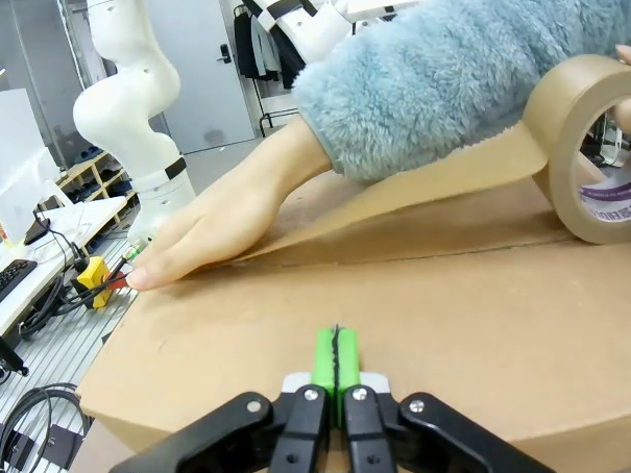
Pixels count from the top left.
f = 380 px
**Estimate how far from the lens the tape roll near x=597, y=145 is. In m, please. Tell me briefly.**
Close to 2.13m.

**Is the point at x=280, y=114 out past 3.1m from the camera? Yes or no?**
yes

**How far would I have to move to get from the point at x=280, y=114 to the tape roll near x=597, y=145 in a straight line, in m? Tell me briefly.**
About 3.17m, straight-line.

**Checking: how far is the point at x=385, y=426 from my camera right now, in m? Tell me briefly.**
Looks like 0.09m.

